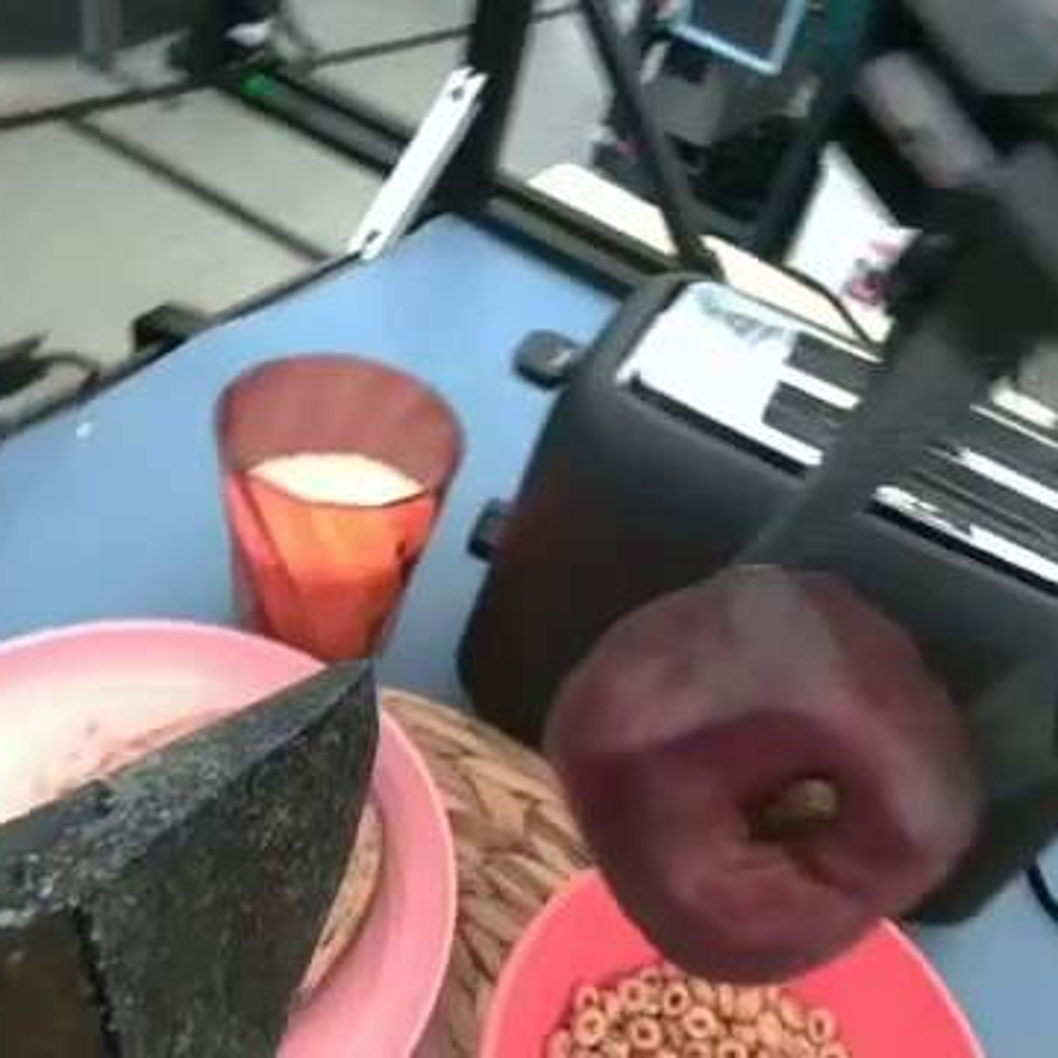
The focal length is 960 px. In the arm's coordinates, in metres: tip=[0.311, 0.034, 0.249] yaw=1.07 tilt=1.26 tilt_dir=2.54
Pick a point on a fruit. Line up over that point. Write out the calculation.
Fruit: pixel (756, 739)
Spot straight below the gripper: (619, 868)
Gap right in the picture: about 0.014 m
Gap up in the picture: about 0.010 m
Picture right, in the arm's axes = (cos(yaw), sin(yaw)) = (cos(1.07), sin(1.07)) = (0.480, 0.877)
Picture up, in the arm's axes = (-sin(yaw), cos(yaw)) = (-0.877, 0.480)
Move = gap right * picture right + gap up * picture up = 0.014 * (0.480, 0.877) + 0.010 * (-0.877, 0.480) = (-0.002, 0.017) m
Target = tip + move = (0.311, 0.034) + (-0.002, 0.017) = (0.309, 0.051) m
Distance to move = sqrt((-0.002)^2 + 0.017^2) = 0.017 m
Lined up to begin with (within 0.02 m)? 0.017 < 0.02, so yes
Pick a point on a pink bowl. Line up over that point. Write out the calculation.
Pink bowl: pixel (580, 944)
Spot straight below the gripper: (619, 868)
Gap right in the picture: about 0.037 m (measured parallel to the ground, though from here the point appears left of the landing spot)
Gap up in the picture: about 0.076 m (measured parallel to the ground, though from here the point appears below the landing spot)
Picture right, in the arm's axes = (cos(yaw), sin(yaw)) = (cos(1.07), sin(1.07)) = (0.480, 0.877)
Picture up, in the arm's axes = (-sin(yaw), cos(yaw)) = (-0.877, 0.480)
Move = gap right * picture right + gap up * picture up = 0.037 * (0.480, 0.877) + 0.076 * (-0.877, 0.480) = (-0.049, 0.069) m
Target = tip + move = (0.311, 0.034) + (-0.049, 0.069) = (0.262, 0.103) m
Distance to move = sqrt((-0.049)^2 + 0.069^2) = 0.085 m
Lined up to begin with (within 0.02 m)? 0.085 >= 0.02, so no
